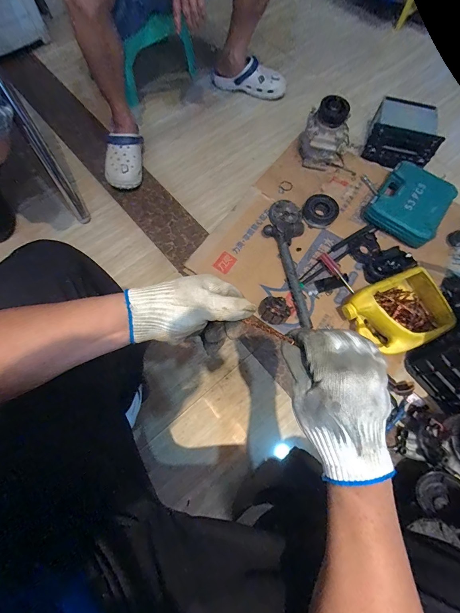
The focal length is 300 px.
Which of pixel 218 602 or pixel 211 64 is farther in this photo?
pixel 211 64

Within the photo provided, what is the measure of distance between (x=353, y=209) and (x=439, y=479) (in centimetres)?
75.6

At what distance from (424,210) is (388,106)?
41.8cm

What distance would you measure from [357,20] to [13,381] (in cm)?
206.6

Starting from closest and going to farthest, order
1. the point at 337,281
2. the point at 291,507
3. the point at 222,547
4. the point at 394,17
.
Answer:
the point at 222,547 → the point at 291,507 → the point at 337,281 → the point at 394,17

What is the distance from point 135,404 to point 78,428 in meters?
0.258

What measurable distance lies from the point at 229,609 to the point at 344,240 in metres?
0.869

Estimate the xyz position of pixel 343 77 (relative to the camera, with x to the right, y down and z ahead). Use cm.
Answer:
(48.4, -97.6, 128.6)

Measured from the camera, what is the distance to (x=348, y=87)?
1253 mm

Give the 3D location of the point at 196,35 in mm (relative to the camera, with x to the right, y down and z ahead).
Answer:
(-121, -988, 1100)

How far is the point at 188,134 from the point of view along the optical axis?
111.2cm

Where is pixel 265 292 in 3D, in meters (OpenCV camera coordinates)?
(0.100, -0.039, 0.853)

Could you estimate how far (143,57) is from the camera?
109.1cm

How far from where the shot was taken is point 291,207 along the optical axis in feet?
3.125

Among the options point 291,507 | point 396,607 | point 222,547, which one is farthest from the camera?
point 291,507

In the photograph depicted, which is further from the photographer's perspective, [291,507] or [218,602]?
[291,507]

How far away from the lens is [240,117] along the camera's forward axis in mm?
1158

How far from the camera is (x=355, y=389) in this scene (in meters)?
0.247

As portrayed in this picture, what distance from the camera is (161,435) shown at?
28.27 inches

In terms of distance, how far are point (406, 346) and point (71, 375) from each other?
719 mm

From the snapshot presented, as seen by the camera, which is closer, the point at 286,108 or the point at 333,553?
the point at 333,553

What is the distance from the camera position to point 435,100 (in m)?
1.221

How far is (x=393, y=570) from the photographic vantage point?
0.229 metres
